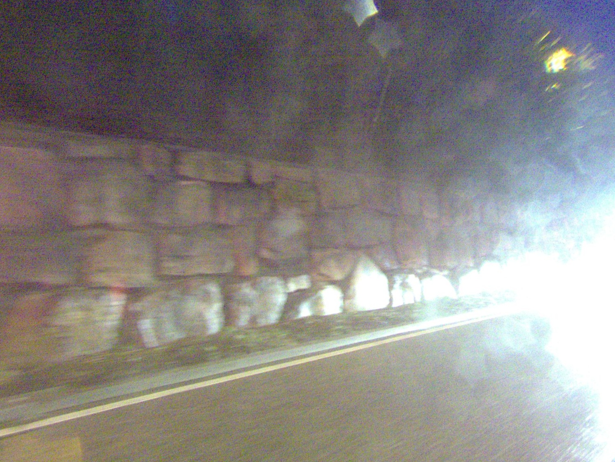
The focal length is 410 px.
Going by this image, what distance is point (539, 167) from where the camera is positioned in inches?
878

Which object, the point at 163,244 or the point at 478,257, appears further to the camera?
the point at 478,257

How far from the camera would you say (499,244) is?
10893mm

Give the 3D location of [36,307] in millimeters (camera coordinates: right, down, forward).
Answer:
(-2843, 773, 4374)

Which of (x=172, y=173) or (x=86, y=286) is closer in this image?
(x=86, y=286)

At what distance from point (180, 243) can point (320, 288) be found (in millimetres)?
2498

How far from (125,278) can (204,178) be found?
1.69 meters

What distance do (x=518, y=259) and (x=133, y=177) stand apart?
1014 centimetres

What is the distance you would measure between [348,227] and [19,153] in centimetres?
487

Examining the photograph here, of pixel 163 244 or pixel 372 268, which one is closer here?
pixel 163 244

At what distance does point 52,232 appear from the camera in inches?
180

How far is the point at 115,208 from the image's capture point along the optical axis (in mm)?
5018

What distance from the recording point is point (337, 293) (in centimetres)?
707

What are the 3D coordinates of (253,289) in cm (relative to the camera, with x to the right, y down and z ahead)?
(-79, 82, 603)

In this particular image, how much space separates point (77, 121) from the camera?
7.97m

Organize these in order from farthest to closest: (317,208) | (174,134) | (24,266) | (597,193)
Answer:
1. (597,193)
2. (174,134)
3. (317,208)
4. (24,266)

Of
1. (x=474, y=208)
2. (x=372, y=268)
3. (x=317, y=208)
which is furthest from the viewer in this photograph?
(x=474, y=208)

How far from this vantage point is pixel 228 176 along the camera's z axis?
6.02 m

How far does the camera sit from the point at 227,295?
585 cm

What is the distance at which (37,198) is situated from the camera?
4.55 meters

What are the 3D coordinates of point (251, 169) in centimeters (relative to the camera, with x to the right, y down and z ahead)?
(-86, -91, 635)

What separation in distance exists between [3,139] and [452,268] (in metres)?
8.66

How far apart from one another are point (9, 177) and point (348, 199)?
4994 mm
